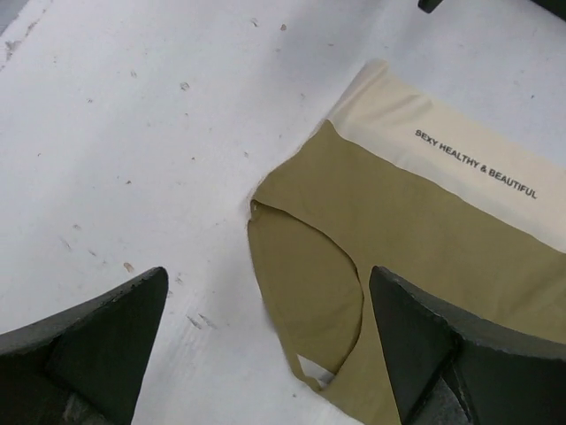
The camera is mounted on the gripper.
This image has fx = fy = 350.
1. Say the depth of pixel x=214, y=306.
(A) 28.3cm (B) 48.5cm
A
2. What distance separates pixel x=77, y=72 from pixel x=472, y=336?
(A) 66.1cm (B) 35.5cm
B
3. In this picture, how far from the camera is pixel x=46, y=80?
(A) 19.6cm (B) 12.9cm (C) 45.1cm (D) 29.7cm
D
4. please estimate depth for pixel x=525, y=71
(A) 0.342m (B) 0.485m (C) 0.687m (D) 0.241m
A
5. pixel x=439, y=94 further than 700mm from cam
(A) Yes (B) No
B
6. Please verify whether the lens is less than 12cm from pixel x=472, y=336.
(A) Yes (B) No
A
